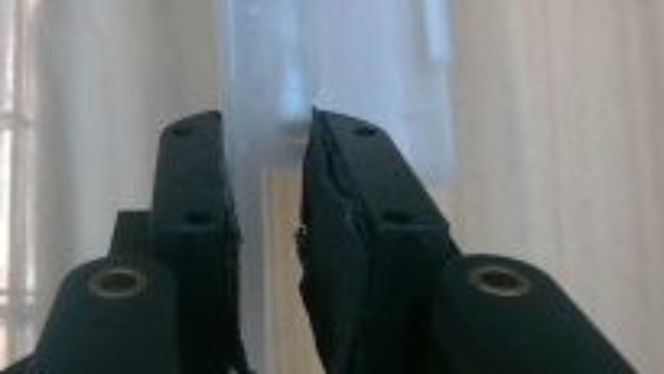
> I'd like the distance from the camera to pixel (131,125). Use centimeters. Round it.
Somewhere near 20 cm.
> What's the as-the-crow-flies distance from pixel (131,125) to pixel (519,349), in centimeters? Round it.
Around 15 cm.
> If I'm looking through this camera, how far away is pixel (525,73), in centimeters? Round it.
Roughly 20 cm from the viewpoint.
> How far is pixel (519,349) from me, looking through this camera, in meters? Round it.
Approximately 0.07 m.
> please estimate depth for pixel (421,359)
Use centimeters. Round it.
Depth: 9 cm.
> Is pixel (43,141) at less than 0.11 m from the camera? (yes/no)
no
